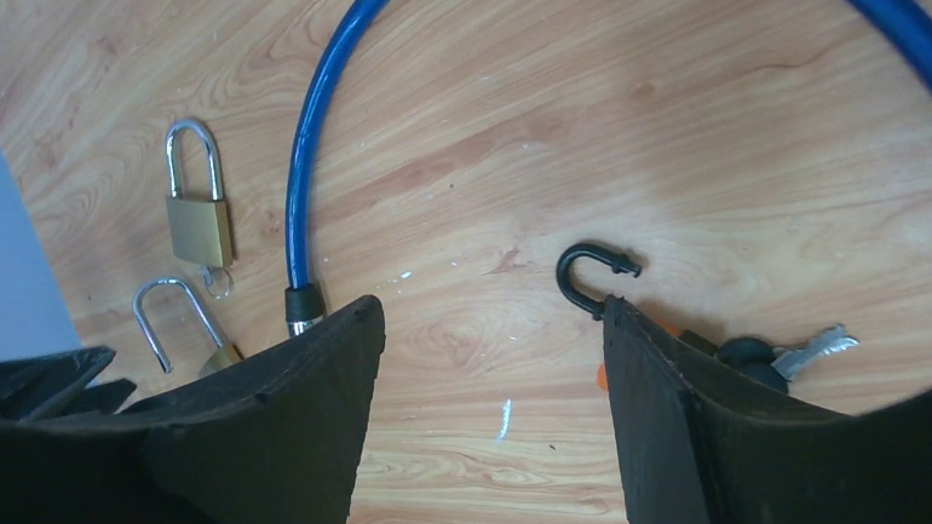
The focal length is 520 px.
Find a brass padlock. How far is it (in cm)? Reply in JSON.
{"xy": [197, 216], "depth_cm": 39.2}
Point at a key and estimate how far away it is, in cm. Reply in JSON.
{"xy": [832, 340], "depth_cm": 21.1}
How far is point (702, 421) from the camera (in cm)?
7.0
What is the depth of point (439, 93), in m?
0.279
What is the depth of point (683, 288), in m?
0.239
